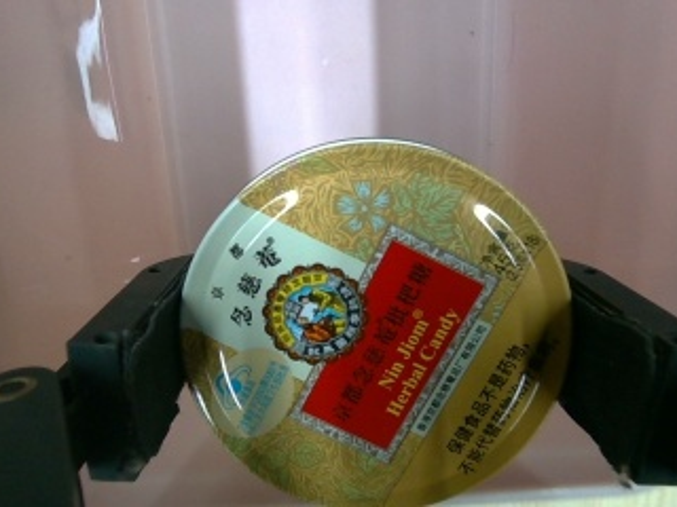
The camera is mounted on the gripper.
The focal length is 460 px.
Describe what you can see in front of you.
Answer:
A round, mostly gold tin with a red label and Chinese writing is positioned between the two black fingers of my gripper. Behind it is a smooth pinkish surface with a bright, pale reflection near the top. There is also a white mark on the surface at the upper left.
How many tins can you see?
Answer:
There is one tin in view.
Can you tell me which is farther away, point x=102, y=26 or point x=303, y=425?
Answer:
point x=102, y=26
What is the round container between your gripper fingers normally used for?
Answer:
Holding herbal candy
